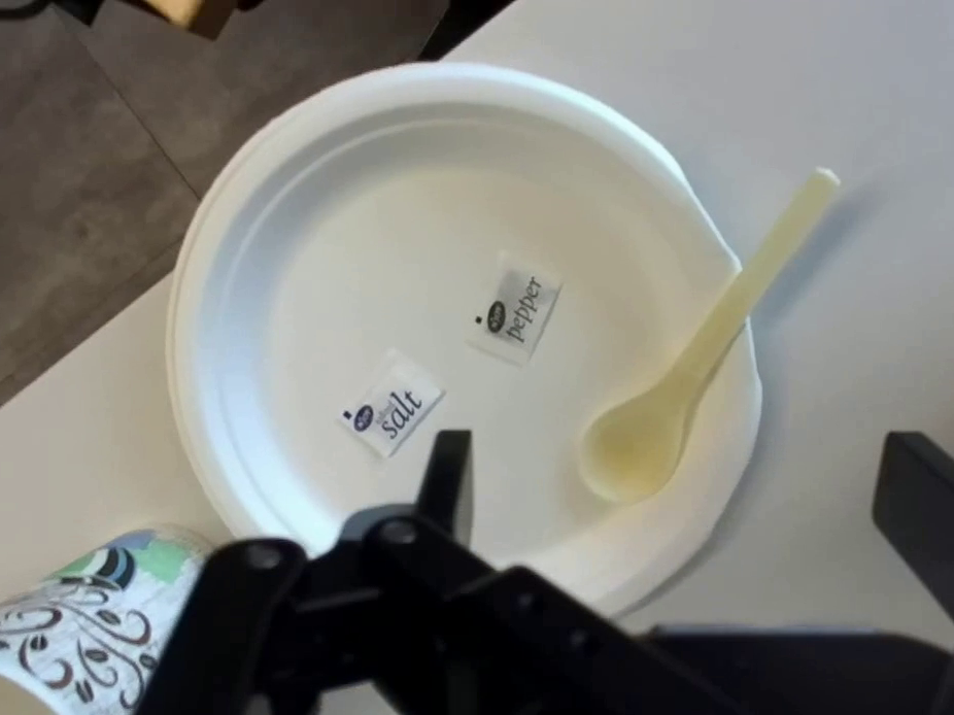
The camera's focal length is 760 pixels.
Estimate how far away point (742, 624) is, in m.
0.320
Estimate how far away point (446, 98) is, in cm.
26.0
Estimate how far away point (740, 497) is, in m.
0.306
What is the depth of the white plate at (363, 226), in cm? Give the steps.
True span: about 21.9 cm
Edge pixels: (178, 264), (761, 383)
Apparent span = sqrt((761 - 178)^2 + (383 - 264)^2) = 595 px
Distance from the camera = focal length * true span / apparent span = 760 * 21.9 / 595 = 28.0 cm
